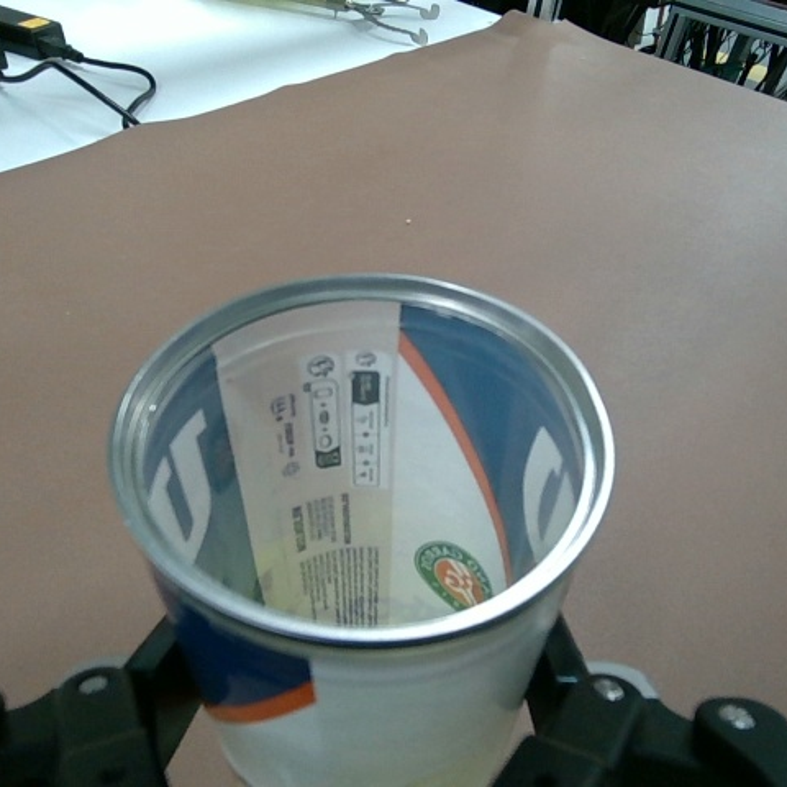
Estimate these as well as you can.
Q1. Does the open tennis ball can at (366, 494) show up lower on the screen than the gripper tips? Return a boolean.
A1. False

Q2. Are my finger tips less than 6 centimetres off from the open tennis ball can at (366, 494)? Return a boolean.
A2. True

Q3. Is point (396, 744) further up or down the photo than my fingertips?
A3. Down

